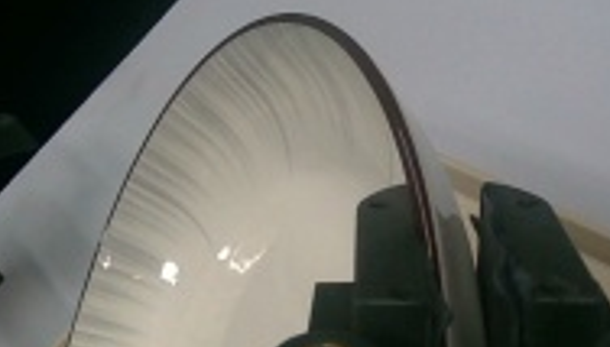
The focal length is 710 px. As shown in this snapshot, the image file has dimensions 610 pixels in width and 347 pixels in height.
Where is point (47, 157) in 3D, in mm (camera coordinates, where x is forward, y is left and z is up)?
(526, 181, 11)

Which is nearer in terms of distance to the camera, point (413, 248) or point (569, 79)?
point (413, 248)

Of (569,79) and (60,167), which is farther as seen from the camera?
(60,167)

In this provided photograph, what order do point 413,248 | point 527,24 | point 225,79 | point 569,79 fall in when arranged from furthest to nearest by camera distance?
point 527,24 > point 569,79 > point 225,79 > point 413,248

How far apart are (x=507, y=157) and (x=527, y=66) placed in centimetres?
5.1

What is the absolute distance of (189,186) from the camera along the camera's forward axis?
21.2cm

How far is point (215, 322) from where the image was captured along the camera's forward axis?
215 millimetres

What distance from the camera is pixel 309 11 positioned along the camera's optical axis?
0.446 m

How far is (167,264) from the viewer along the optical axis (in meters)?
0.220

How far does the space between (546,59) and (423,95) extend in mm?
63

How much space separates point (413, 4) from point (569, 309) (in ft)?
1.106

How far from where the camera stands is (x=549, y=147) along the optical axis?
0.285 m

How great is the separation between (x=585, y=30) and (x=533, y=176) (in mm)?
79

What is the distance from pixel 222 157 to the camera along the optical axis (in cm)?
20.6

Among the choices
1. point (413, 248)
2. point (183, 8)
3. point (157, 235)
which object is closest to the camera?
point (413, 248)

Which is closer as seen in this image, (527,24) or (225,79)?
(225,79)

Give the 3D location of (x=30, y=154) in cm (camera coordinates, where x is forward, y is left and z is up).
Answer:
(60.0, 21.9, 1.5)

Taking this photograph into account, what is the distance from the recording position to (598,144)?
0.272 meters

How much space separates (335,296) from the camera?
0.087 m

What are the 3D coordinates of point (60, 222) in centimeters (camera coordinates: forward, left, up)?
(46.8, 15.3, -3.1)

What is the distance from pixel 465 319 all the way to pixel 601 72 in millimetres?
241

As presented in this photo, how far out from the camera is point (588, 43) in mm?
303

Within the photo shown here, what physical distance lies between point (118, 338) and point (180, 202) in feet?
0.159
